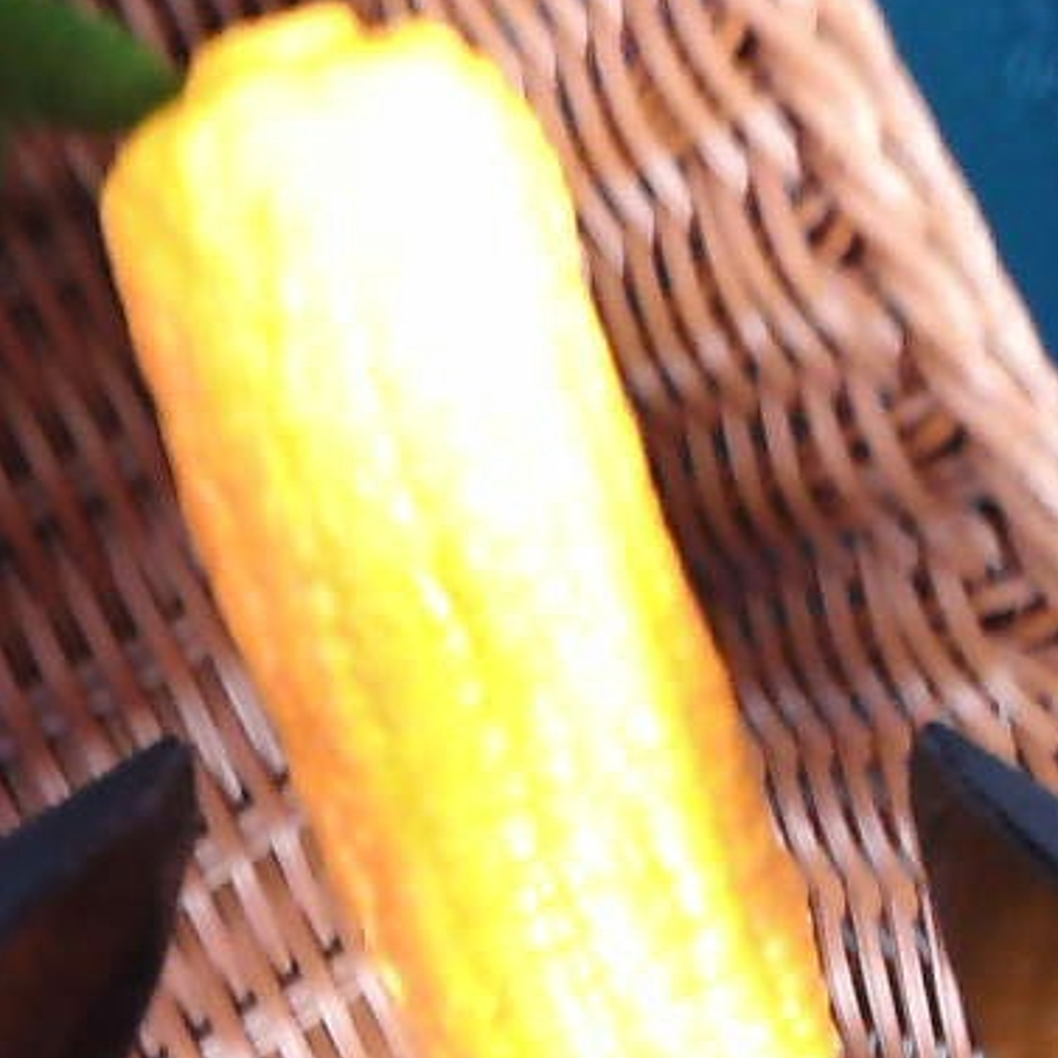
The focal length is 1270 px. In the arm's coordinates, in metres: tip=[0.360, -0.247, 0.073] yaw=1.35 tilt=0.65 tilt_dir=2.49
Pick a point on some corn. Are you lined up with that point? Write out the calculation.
Corn: pixel (467, 624)
Spot straight below the gripper: (567, 765)
Error right in the image ≈ -0.012 m
Error up in the image ≈ 0.013 m
Image right, in the arm's axes = (cos(yaw), sin(yaw)) = (cos(1.35), sin(1.35)) = (0.219, 0.976)
Image up, in the arm's axes = (-sin(yaw), cos(yaw)) = (-0.976, 0.219)
Move = error right × image right + error up × image up = -0.012 × (0.219, 0.976) + 0.013 × (-0.976, 0.219) = (-0.015, -0.009) m
New position = tip + move = (0.360, -0.247) + (-0.015, -0.009) = (0.345, -0.256) m
Length of the move = √((-0.015)² + (-0.009)²) = 0.017 m
Lined up (within 0.02 m)? 0.017 < 0.02, so yes
